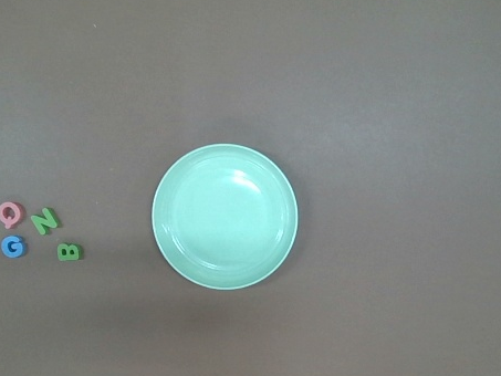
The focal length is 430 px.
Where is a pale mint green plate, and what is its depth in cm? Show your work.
Location: (223, 210)
Edge pixels: (225, 144), (225, 289)
Span in the image = 289 - 144 = 145 px
Physical span ~ 19.8 cm
Depth = focal length * physical span / span in the image = 430 * 19.8 / 145 = 58.7 cm
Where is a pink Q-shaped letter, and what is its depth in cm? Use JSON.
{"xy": [10, 212], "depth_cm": 61.5}
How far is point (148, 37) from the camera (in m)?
0.574
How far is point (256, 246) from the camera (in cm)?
60.7
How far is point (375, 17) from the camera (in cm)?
56.1
